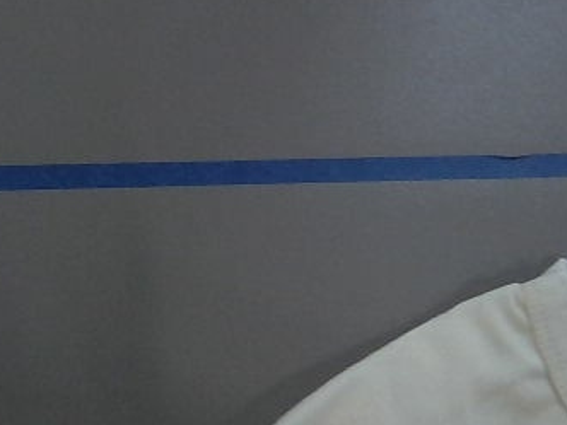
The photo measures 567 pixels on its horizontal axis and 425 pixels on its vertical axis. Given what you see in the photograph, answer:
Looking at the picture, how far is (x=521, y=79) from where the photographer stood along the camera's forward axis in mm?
308

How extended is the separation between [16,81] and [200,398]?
0.444 feet

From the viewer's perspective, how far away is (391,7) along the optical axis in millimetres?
315

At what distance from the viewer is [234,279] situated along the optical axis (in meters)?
0.275

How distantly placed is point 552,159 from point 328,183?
0.279 feet

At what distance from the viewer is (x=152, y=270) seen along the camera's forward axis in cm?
27.3

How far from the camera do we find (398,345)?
0.880ft

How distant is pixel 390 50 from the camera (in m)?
0.309

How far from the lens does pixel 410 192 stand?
29.0 cm

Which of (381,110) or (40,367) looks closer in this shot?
(40,367)

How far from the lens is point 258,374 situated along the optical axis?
26.4cm

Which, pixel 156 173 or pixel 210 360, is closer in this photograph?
pixel 210 360

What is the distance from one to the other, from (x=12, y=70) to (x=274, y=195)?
10.8 centimetres

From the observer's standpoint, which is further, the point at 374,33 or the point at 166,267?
the point at 374,33

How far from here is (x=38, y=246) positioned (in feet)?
0.897

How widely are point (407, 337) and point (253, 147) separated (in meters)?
0.087

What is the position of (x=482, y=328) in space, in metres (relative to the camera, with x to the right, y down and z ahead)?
(0.068, 0.040, 0.271)

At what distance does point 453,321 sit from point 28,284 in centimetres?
14.5

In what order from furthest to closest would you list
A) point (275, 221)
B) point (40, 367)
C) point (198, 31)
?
point (198, 31) → point (275, 221) → point (40, 367)

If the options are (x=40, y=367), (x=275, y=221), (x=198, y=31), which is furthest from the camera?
(x=198, y=31)

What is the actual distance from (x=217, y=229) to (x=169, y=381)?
0.055 metres

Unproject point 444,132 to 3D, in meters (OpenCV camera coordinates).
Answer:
(0.061, -0.030, 0.299)

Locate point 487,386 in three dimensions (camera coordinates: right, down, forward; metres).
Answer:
(0.068, 0.058, 0.265)
